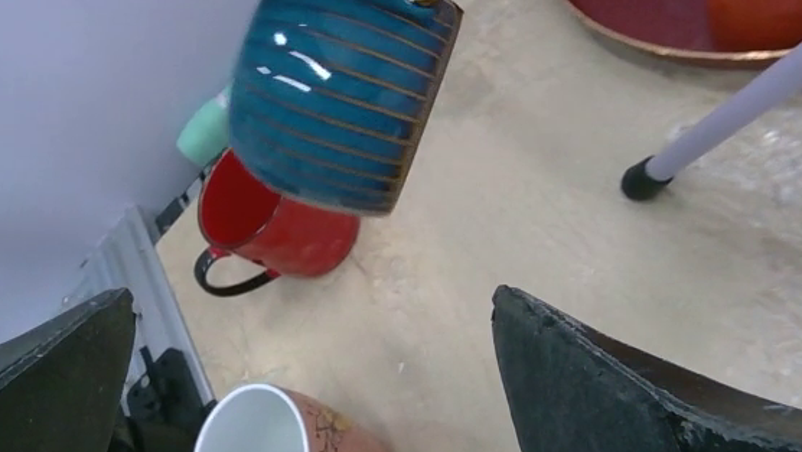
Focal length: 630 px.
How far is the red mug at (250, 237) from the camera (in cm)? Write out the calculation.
Actual size: about 9.9 cm
Endpoints: (198, 211), (322, 274)
Apparent size = sqrt((322 - 198)^2 + (274 - 211)^2) = 139 px
Depth = focal length * actual size / apparent size = 630 * 9.9 / 139 = 44.9 cm
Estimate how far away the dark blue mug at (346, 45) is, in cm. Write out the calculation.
Actual size: about 6.0 cm
Endpoints: (255, 13), (440, 79)
Apparent size = sqrt((440 - 255)^2 + (79 - 13)^2) = 196 px
Depth = focal length * actual size / apparent size = 630 * 6.0 / 196 = 19.3 cm
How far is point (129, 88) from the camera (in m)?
0.58
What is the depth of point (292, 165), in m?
0.20
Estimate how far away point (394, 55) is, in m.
0.18
